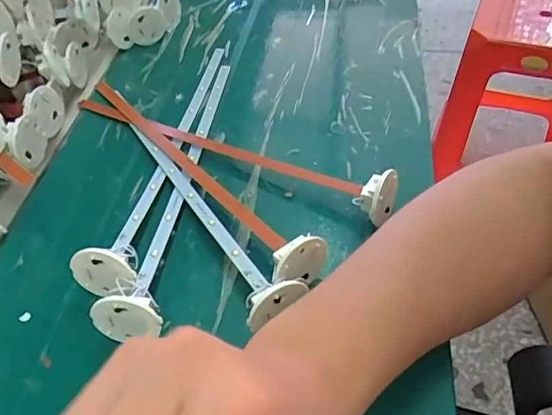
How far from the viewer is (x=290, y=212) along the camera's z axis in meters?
0.398

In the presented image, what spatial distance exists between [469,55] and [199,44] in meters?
0.651

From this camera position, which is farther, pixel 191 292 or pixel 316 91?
pixel 316 91

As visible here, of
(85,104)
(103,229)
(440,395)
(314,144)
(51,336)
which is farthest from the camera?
(85,104)

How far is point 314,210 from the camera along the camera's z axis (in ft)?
1.279

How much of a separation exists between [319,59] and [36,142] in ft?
0.845

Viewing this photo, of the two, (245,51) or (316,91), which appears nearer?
(316,91)

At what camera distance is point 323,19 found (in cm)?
55.3

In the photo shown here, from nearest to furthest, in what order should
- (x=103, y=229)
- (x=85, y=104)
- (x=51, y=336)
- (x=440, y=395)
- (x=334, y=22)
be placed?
1. (x=440, y=395)
2. (x=51, y=336)
3. (x=103, y=229)
4. (x=85, y=104)
5. (x=334, y=22)

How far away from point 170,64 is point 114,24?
0.223 feet

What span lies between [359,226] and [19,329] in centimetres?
22.9

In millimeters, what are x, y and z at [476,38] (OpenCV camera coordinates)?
(360, -303, 950)

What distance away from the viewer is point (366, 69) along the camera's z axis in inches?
19.25

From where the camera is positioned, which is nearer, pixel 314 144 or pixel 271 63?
pixel 314 144

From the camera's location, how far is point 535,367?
18.12 inches

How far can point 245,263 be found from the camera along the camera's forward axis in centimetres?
32.8

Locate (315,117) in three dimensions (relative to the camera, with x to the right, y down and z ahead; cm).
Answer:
(3.3, -7.4, 44.1)

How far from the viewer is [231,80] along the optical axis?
0.482 metres

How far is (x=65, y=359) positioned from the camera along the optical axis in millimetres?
304

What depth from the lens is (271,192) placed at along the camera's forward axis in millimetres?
400

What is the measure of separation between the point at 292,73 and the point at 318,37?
0.256 feet

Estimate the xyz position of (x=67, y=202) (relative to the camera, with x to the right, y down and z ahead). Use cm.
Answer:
(-15.4, -0.4, 39.3)

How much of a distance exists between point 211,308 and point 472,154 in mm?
1394
